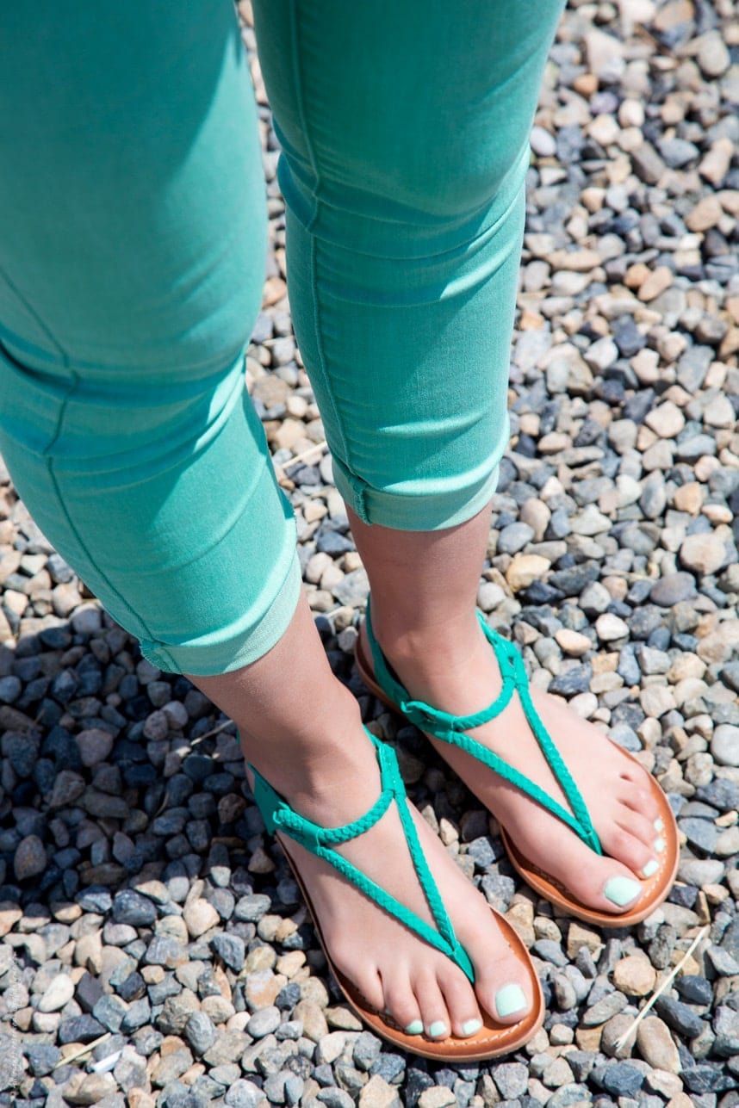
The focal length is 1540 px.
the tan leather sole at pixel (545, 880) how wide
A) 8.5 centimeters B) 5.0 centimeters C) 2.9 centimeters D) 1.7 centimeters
A) 8.5 centimeters
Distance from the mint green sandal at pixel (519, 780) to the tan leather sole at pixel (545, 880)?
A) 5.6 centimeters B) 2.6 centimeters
A) 5.6 centimeters
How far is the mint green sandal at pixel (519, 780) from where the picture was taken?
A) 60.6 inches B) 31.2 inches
B) 31.2 inches
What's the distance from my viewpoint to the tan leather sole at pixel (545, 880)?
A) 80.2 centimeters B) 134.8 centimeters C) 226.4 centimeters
A) 80.2 centimeters
